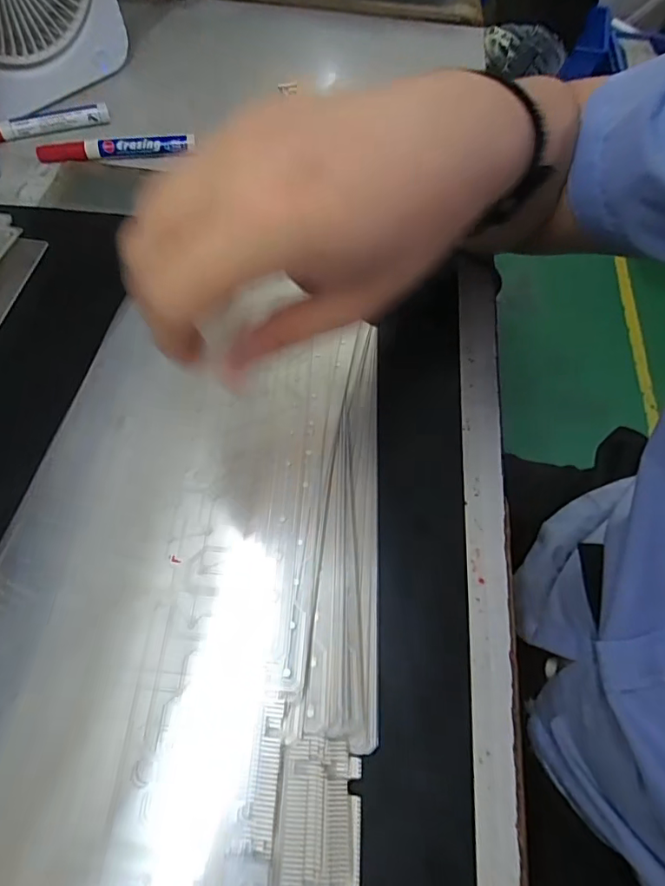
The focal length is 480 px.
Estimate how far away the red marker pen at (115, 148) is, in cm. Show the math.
Edges: (35, 154), (193, 144)
Actual span across the line of sight ≈ 14.2 cm
Apparent span = √((193 − 35)² + (154 − 144)²) = 158 px
Depth = focal length × actual span ÷ apparent span = 480 × 14.2 ÷ 158 = 43.1 cm
